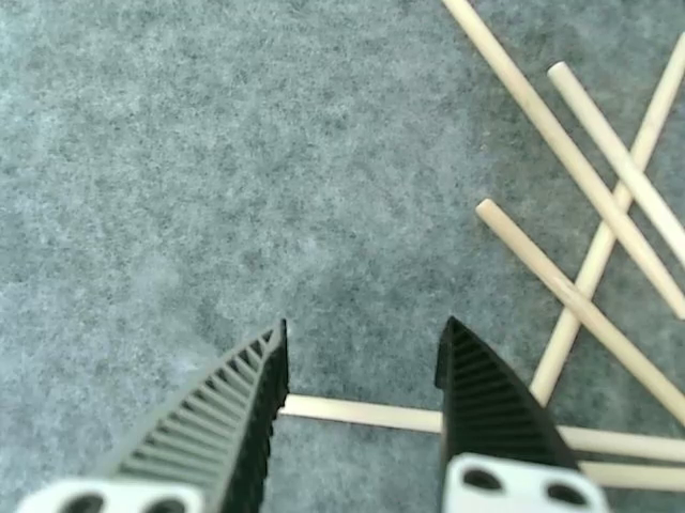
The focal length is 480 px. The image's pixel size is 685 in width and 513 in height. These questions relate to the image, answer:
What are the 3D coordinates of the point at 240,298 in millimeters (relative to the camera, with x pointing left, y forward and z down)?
(33, 157, 13)

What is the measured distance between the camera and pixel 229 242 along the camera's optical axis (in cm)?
15.9

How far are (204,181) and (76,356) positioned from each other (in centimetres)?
7.1

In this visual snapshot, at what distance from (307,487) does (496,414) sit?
8.4cm

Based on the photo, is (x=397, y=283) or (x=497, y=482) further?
(x=397, y=283)

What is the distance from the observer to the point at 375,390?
0.503 ft

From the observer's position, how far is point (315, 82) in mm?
161

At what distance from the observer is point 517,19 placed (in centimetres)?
16.0

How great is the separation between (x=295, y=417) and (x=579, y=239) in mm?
106

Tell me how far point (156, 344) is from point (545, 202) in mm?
133

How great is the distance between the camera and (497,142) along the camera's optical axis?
6.17 inches

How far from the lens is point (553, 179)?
0.509ft

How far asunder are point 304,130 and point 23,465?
14.3 centimetres

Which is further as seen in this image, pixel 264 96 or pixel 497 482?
pixel 264 96

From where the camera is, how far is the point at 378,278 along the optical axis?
0.510ft

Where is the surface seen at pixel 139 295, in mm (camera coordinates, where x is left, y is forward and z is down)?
(66, 159, 13)

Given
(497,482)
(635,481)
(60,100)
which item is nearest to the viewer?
(497,482)

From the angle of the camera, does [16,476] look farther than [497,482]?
Yes

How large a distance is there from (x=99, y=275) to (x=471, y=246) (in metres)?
0.122

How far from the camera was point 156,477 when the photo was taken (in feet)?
0.257

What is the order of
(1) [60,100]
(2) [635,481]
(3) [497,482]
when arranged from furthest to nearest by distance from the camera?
(1) [60,100]
(2) [635,481]
(3) [497,482]

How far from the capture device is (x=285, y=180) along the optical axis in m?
0.159

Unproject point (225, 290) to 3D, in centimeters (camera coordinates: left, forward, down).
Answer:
(3.8, 15.8, 1.1)
